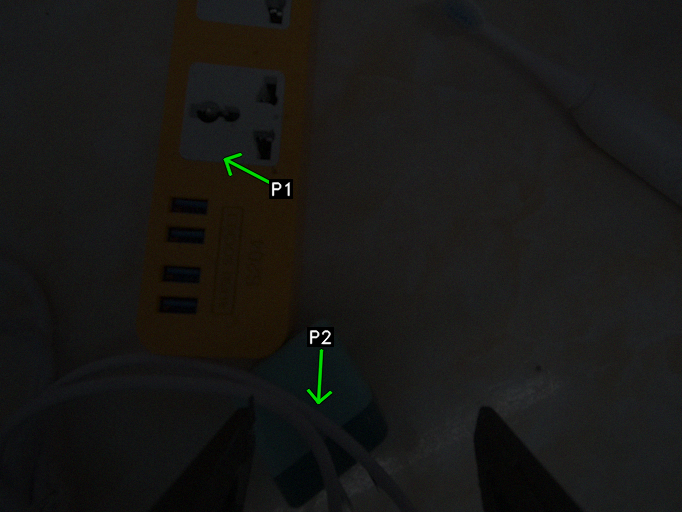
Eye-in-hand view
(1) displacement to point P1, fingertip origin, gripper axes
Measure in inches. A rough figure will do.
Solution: left: 2 inches / up: 2 inches / forward: 2 inches
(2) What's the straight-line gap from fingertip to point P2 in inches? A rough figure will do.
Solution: 1 inch
